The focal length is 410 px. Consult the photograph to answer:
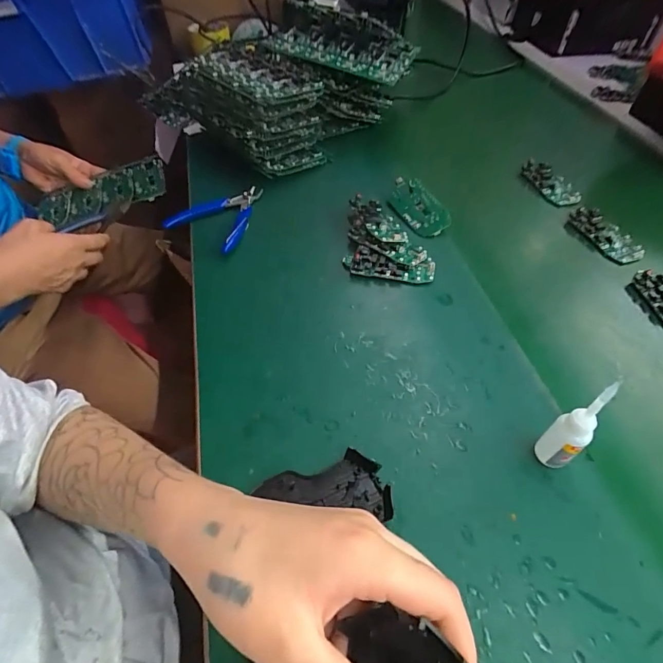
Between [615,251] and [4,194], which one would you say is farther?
[4,194]

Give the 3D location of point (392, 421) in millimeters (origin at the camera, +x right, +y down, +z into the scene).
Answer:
(51, 75, 342)

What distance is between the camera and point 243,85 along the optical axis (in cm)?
53.2

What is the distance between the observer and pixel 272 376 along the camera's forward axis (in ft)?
1.207

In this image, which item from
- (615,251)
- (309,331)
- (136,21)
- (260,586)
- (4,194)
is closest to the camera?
(260,586)

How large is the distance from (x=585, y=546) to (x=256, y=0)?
0.985m

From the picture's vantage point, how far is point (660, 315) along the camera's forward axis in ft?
1.356

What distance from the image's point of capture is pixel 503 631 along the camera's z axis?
0.255 meters

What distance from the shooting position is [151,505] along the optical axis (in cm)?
21.6

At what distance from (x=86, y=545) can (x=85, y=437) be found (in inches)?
4.50

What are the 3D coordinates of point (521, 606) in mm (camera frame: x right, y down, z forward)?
(122, 176, 263)

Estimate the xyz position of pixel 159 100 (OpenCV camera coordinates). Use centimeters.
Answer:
(-29.4, -39.4, 69.9)

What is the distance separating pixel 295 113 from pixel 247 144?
76mm

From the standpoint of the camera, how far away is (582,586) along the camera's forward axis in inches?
10.46

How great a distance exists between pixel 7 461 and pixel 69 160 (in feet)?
1.783

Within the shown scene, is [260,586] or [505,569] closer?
[260,586]

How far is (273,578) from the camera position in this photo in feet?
0.558

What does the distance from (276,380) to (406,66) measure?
1.599 feet

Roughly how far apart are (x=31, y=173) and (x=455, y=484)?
0.735 metres

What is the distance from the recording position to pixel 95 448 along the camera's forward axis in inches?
10.66

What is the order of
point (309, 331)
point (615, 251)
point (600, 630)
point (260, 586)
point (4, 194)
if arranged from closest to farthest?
point (260, 586) < point (600, 630) < point (309, 331) < point (615, 251) < point (4, 194)

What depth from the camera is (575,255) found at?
0.529m

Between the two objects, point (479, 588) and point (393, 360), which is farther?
point (393, 360)
